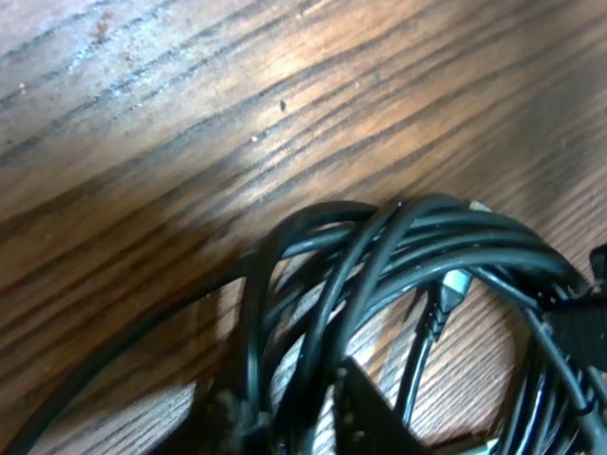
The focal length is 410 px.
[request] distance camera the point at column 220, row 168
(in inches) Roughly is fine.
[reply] 4 in.
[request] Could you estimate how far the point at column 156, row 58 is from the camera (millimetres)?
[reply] 85 mm.
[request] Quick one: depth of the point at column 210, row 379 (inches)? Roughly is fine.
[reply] 4 in.
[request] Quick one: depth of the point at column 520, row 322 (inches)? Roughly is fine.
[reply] 6 in.
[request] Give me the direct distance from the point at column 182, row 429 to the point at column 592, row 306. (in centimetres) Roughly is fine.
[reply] 10 cm.
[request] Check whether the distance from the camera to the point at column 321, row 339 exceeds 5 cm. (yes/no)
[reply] Yes.
